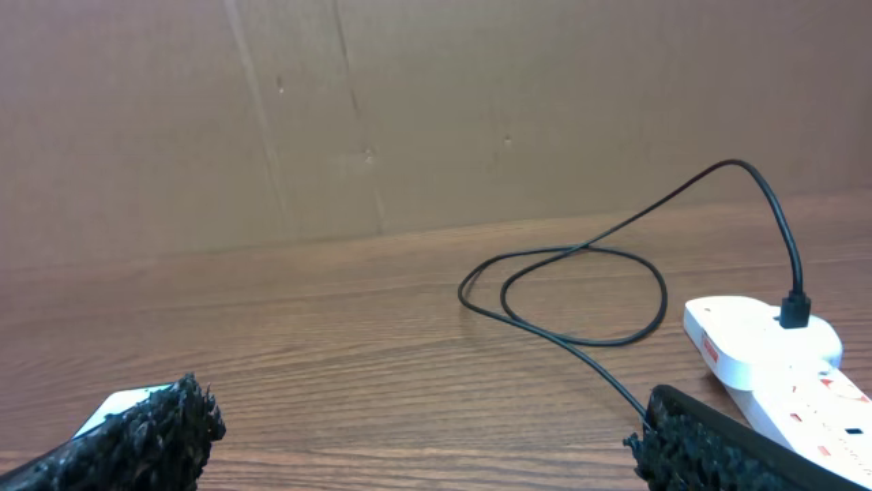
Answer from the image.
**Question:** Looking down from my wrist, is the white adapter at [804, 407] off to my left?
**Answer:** no

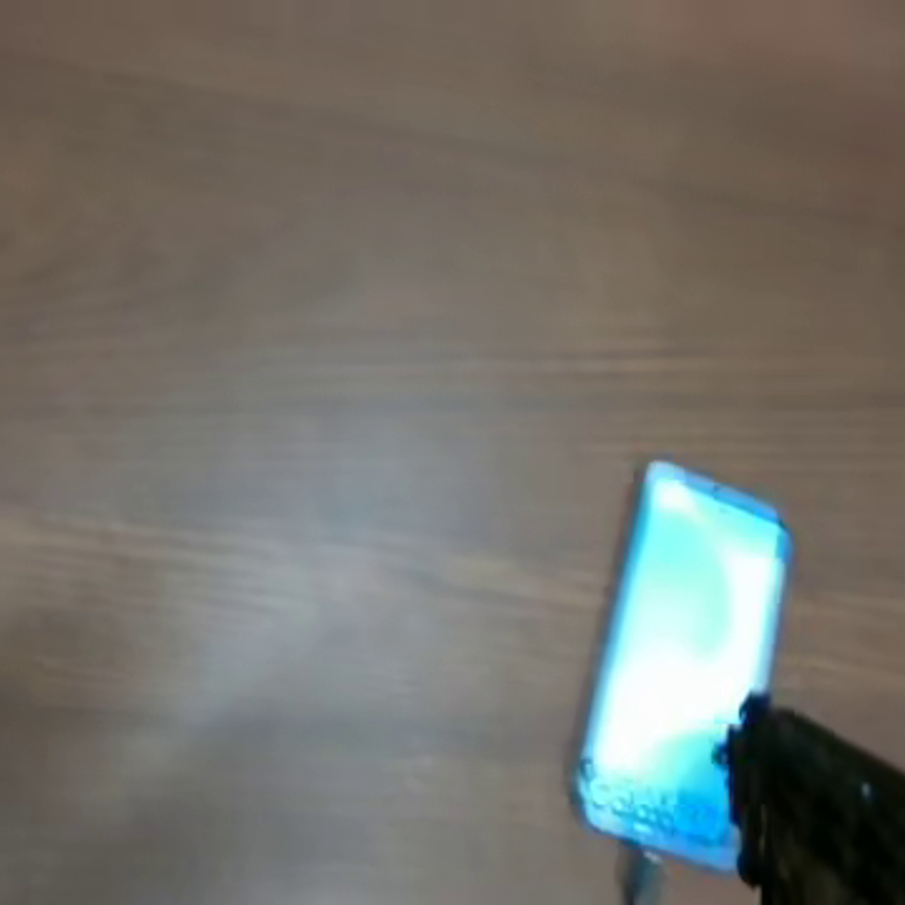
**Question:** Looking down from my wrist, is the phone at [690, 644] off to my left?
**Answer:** no

